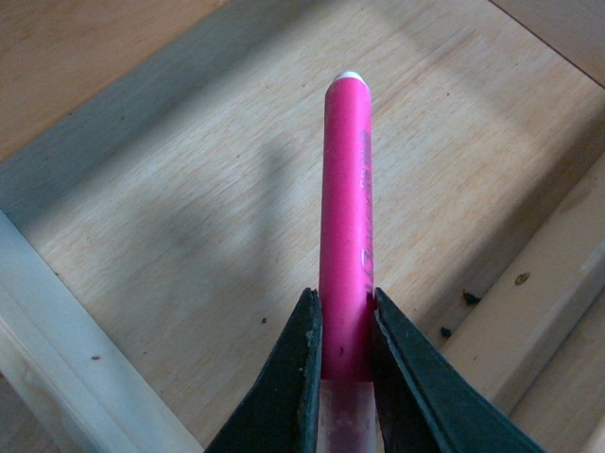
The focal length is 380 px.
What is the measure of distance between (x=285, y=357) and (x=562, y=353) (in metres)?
0.118

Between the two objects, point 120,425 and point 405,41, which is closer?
point 120,425

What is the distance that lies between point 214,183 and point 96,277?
85 mm

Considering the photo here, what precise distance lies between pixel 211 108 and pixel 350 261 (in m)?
0.185

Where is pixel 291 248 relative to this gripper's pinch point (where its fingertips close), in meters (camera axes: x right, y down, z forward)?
(-0.017, -0.008, 0.121)

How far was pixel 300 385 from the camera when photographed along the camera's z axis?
0.066 m

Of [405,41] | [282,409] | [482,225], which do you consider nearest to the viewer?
[282,409]

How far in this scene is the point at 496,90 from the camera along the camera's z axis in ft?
0.850

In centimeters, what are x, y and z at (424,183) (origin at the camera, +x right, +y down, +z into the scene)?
(7.7, -3.0, 23.8)

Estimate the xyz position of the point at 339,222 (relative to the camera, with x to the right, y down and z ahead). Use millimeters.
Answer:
(10, -2, 104)

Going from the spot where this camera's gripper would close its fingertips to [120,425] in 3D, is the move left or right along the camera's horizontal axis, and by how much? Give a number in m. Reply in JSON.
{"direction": "left", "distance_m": 0.079}

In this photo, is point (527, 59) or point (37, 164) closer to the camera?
point (37, 164)

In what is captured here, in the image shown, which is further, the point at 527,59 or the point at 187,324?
the point at 527,59

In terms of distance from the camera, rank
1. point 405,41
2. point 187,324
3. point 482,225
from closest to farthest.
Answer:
point 187,324 → point 482,225 → point 405,41

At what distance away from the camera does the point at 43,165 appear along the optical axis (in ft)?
0.737

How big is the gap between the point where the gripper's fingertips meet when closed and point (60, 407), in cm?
10.7

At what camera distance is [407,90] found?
0.256 metres

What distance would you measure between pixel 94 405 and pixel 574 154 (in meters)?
0.304

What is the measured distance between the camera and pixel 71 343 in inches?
6.27

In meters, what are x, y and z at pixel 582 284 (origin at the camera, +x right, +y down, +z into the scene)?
(0.110, 0.021, 0.147)

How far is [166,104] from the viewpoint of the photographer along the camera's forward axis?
24.2 cm

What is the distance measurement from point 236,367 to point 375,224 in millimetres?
114

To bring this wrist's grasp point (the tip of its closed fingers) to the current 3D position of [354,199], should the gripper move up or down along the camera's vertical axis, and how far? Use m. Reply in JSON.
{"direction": "up", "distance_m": 0.027}

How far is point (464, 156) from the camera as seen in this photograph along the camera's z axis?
0.802ft

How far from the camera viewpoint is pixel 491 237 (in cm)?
23.0

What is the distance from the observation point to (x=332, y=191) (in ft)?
0.359

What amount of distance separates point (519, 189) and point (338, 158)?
0.181 meters
